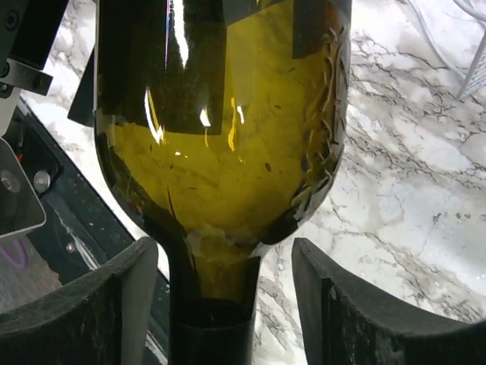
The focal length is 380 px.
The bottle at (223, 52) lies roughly 8 cm from the fingertips.
